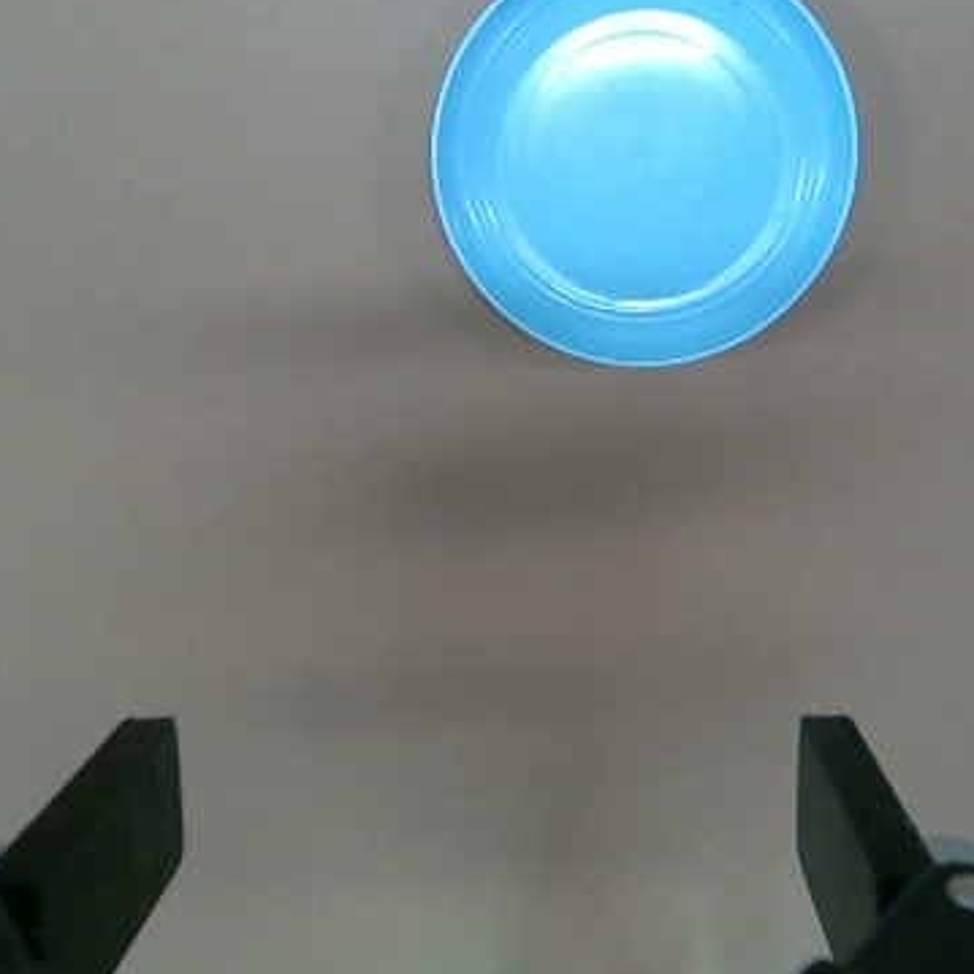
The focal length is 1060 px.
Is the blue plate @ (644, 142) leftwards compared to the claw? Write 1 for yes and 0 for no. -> 0
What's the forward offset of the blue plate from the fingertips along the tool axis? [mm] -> 353mm
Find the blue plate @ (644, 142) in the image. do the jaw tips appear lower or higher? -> lower
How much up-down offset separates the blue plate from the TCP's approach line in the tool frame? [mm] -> 128mm up
